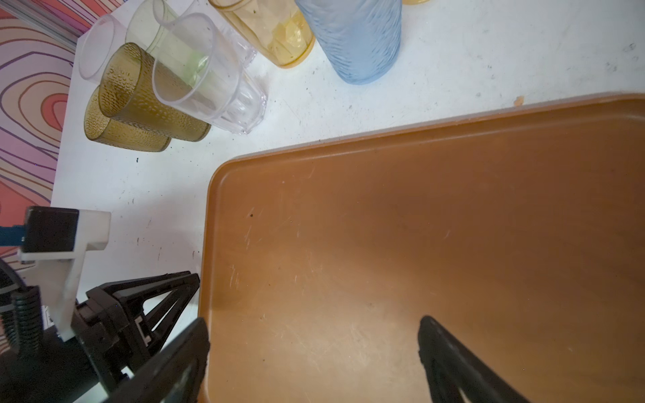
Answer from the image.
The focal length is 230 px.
depth of the orange-brown tray near (419, 227)

I'd say 0.183 m.

To get my fingers lined up with the orange-brown tray near (419, 227), which way and how far do I move sideways?

0.091 m right, roughly.

